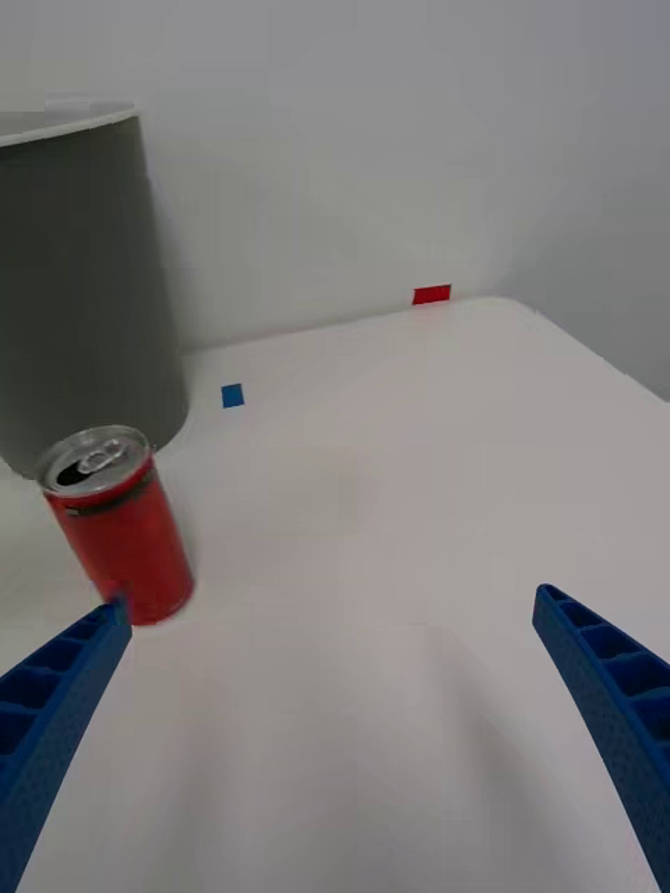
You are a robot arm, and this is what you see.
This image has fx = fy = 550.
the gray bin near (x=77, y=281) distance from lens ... 34 cm
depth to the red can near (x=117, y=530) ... 26 cm
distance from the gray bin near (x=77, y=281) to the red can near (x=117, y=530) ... 17 cm
